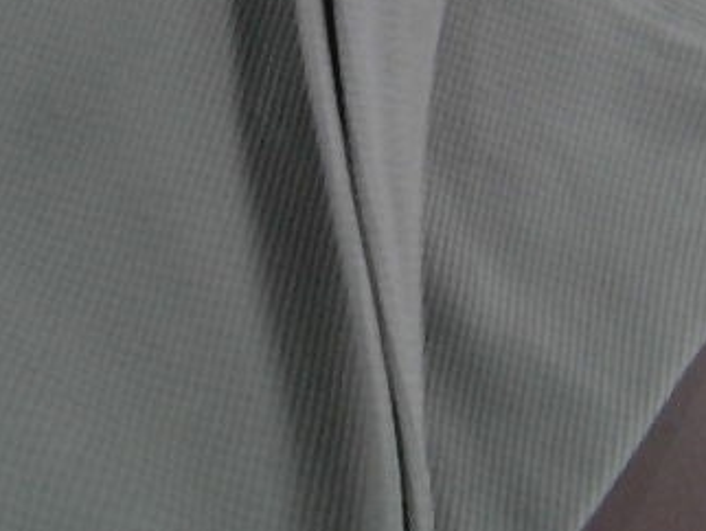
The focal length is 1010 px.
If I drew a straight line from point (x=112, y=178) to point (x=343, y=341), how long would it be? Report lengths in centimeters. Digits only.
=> 5.4
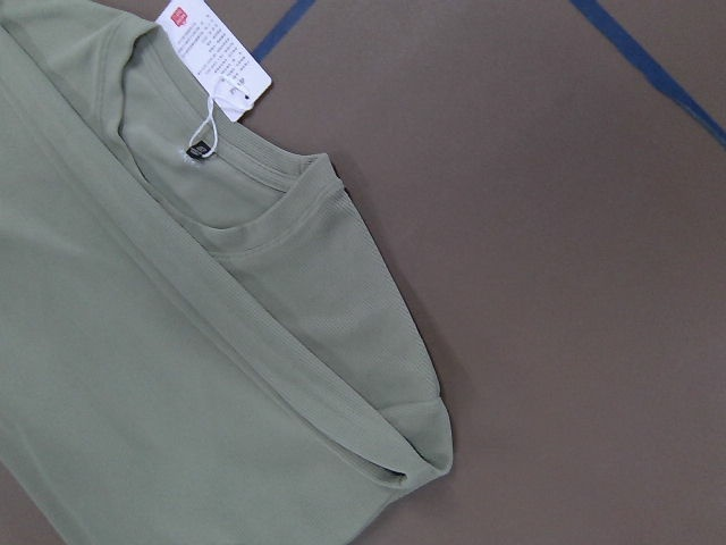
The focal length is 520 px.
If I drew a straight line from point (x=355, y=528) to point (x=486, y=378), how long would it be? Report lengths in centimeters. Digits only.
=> 13.8
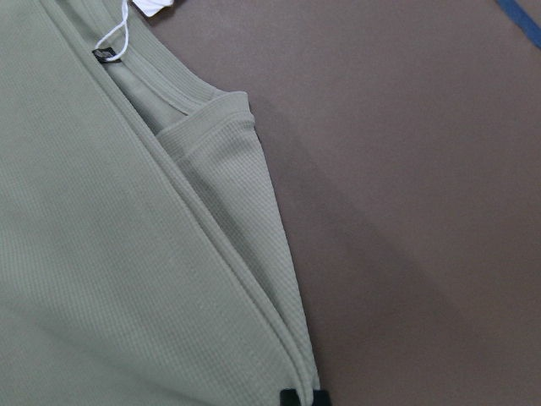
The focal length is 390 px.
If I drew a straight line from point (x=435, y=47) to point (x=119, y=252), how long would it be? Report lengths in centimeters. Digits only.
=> 22.1
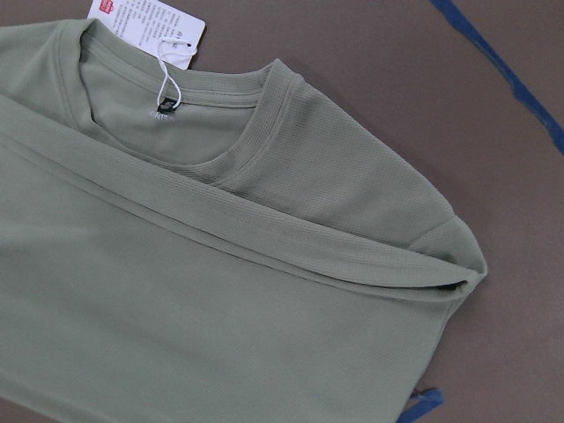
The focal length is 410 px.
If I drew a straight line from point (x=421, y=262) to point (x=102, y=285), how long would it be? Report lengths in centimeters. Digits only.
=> 27.0
